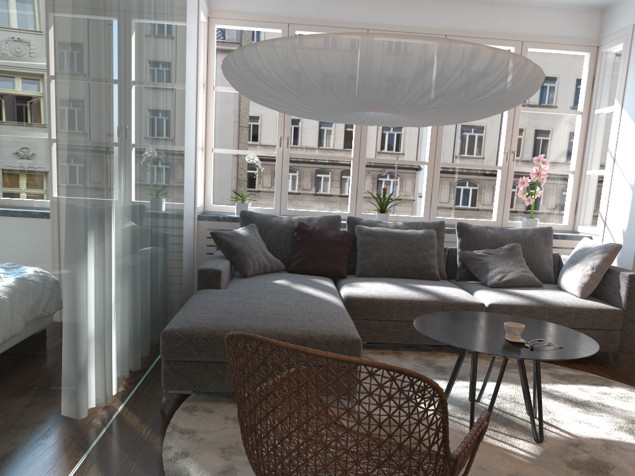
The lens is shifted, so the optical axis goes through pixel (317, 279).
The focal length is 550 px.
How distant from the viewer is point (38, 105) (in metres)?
1.64

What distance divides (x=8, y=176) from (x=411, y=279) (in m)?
3.15

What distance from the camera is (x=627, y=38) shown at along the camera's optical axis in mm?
4462

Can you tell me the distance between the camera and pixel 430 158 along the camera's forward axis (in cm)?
498

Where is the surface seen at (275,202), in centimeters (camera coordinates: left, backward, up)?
(38, -498, 69)

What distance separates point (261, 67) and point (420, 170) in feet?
184

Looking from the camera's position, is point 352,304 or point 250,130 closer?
point 352,304

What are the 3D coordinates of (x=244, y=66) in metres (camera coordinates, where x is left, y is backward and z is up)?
(0.30, -2.23, 0.86)

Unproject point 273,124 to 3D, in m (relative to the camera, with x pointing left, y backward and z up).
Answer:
(4.86, -60.05, 16.98)

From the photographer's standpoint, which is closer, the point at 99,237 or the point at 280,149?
the point at 99,237

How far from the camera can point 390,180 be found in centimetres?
5738

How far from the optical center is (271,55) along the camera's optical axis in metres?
2.07

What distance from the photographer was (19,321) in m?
1.59

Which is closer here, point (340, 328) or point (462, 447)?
point (462, 447)

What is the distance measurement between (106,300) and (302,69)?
1260mm

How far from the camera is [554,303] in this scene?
12.3 ft

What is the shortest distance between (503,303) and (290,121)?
245cm

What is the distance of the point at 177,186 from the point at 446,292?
6.55 ft

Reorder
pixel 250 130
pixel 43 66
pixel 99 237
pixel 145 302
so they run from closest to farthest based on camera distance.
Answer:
pixel 43 66 → pixel 99 237 → pixel 145 302 → pixel 250 130

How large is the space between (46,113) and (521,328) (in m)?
2.06

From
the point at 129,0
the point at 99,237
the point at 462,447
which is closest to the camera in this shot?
the point at 462,447

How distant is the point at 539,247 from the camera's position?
449cm

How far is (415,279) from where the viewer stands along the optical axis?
168 inches
